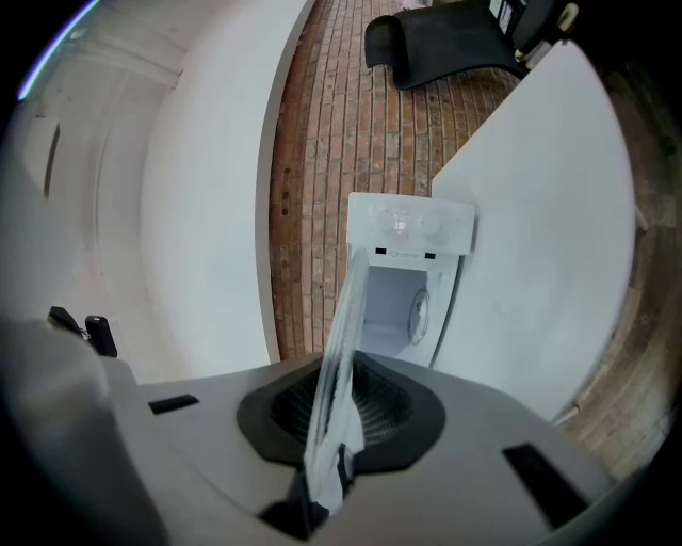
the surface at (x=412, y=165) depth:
21.5 in
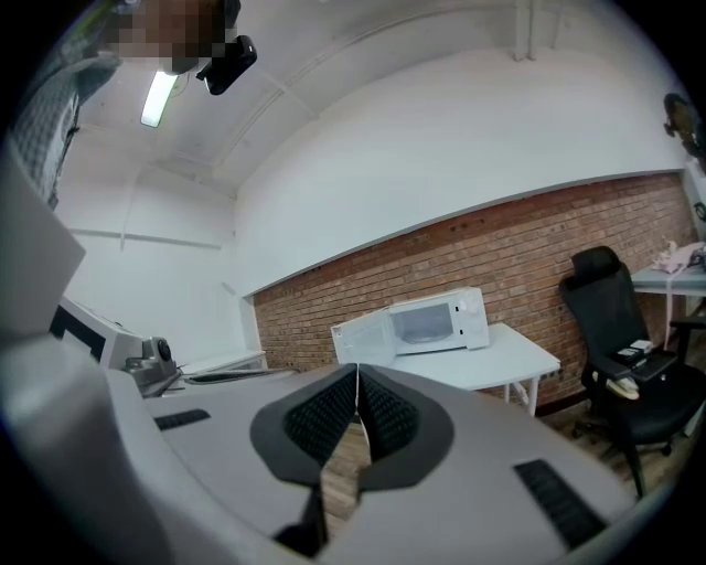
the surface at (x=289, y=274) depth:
58.5 in
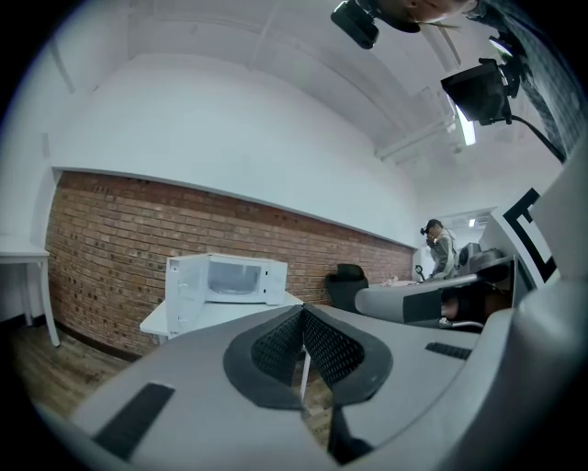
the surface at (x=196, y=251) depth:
34.8 in
